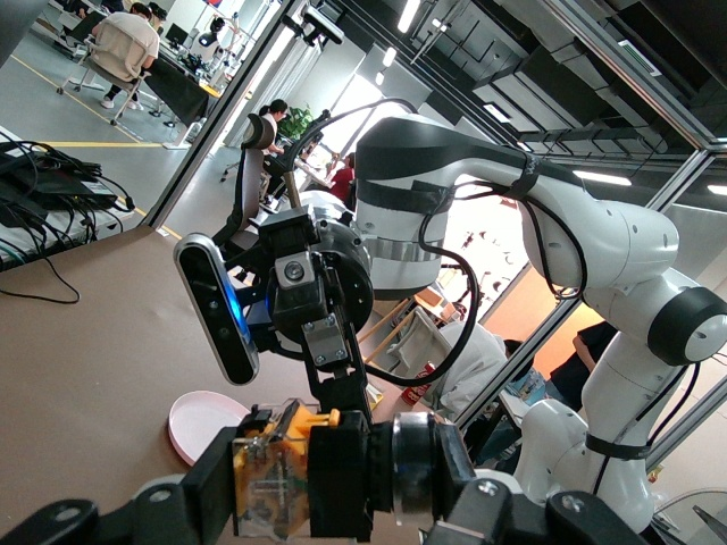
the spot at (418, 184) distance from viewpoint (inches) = 15.8
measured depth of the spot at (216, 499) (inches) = 5.1
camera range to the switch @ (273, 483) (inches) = 5.3
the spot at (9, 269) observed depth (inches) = 32.8
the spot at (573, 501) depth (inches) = 4.0
